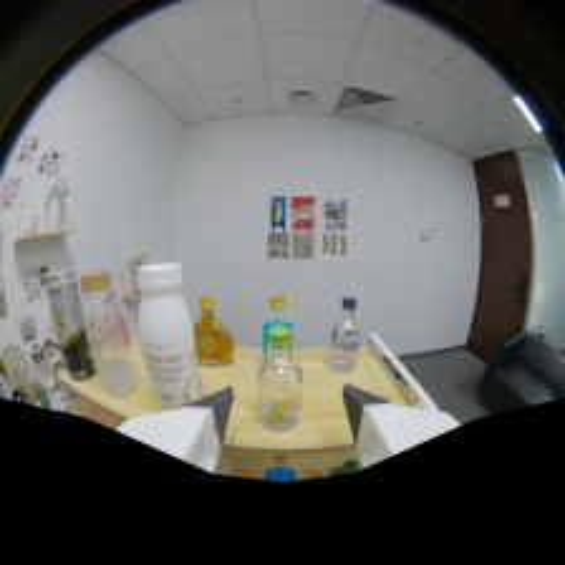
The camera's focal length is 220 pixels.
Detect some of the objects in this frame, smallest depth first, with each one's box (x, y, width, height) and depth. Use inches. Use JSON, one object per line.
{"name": "white plastic bottle", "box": [139, 262, 63, 147], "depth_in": 6.0}
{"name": "clear bottle with green cap", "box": [257, 328, 46, 103], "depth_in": 6.5}
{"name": "clear bottle with gold cap", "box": [81, 270, 58, 129], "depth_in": 6.5}
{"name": "clear bottle with navy cap", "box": [328, 298, 33, 75], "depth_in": 10.1}
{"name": "blue liquid bottle", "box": [262, 295, 31, 66], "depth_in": 10.3}
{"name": "clear bottle with gold cap", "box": [194, 298, 41, 68], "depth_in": 10.8}

